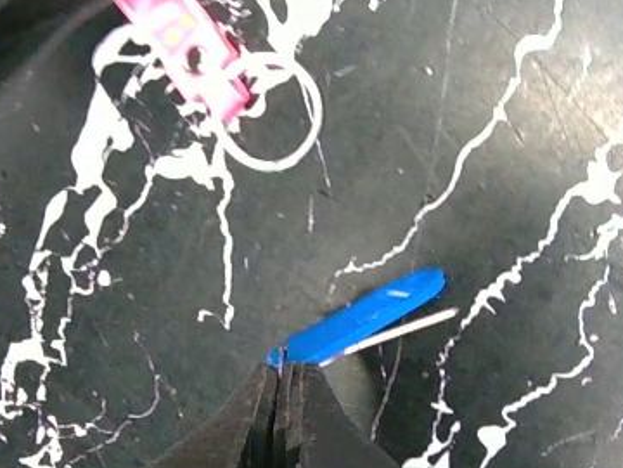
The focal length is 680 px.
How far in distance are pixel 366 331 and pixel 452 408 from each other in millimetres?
31

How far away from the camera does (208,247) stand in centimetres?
19.6

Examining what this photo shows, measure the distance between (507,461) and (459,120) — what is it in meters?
0.088

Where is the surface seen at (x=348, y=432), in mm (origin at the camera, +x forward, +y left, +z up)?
(98, -5, -29)

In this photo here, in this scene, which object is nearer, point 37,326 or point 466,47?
point 466,47

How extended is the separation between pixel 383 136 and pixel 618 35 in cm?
5.9

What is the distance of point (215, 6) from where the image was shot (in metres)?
0.192

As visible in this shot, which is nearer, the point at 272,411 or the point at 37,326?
the point at 272,411

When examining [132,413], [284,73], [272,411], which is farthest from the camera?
[132,413]

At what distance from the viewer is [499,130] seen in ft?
0.554

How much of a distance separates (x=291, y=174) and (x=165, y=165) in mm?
39

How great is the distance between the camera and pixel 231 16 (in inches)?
7.50

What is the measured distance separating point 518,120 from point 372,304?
5.8cm

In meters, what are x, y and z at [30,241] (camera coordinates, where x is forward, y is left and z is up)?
(0.217, 0.089, -0.003)

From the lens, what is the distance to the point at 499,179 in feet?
0.556

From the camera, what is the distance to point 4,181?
8.62 inches

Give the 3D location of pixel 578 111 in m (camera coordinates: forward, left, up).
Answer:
(0.163, -0.063, 0.029)

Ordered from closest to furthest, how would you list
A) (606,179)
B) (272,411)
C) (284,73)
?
(272,411) < (606,179) < (284,73)

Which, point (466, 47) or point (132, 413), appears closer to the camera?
point (466, 47)

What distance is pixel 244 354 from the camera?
0.195 m

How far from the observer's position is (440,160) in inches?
6.84

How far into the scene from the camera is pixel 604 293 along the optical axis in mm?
163

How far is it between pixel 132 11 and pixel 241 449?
0.144 meters
